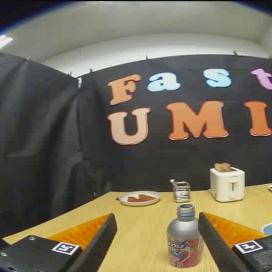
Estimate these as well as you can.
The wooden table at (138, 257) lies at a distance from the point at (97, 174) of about 0.74 metres.
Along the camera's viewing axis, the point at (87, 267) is 0.06 metres out.
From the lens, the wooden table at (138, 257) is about 0.25 metres away.
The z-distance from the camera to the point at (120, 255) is 0.27 metres.
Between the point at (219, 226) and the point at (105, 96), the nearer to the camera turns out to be the point at (219, 226).
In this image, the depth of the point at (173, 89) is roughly 0.91 metres.
